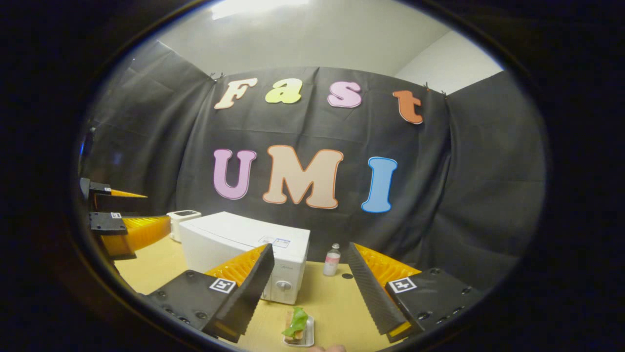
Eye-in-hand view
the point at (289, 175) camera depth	76 centimeters
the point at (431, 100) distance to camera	68 centimeters
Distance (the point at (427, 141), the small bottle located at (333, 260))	87 centimeters
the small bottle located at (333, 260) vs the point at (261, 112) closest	the small bottle located at (333, 260)
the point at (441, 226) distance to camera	63 centimeters
